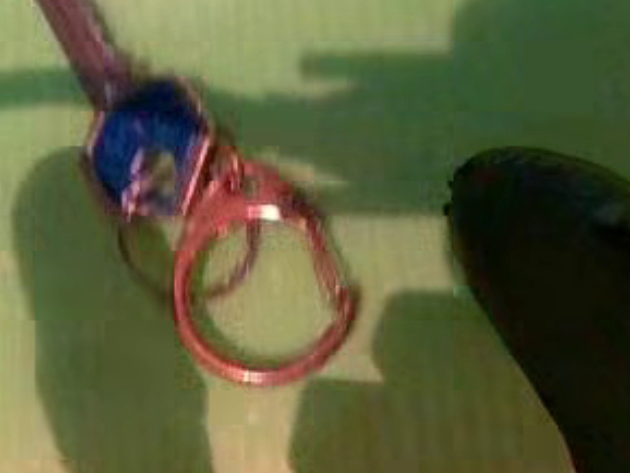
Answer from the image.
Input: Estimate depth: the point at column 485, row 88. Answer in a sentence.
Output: The depth is 5.4 in.
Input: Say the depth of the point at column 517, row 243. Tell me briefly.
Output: 3.8 in from the camera.
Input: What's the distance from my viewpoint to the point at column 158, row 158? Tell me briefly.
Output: Roughly 5.3 in.
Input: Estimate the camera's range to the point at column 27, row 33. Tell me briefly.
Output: Approximately 6.0 in.
